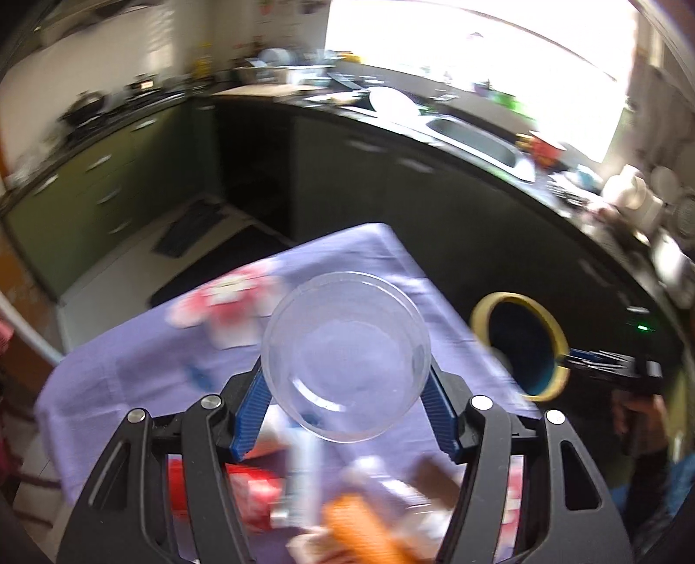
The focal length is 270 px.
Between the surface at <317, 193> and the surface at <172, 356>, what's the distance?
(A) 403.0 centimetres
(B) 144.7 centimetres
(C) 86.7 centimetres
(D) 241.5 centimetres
C
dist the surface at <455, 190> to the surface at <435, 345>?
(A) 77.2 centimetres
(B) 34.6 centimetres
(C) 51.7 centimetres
C
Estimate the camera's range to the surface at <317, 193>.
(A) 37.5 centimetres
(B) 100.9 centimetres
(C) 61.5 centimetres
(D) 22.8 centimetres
B
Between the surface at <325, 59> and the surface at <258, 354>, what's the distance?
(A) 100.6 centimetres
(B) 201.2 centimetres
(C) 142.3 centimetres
C
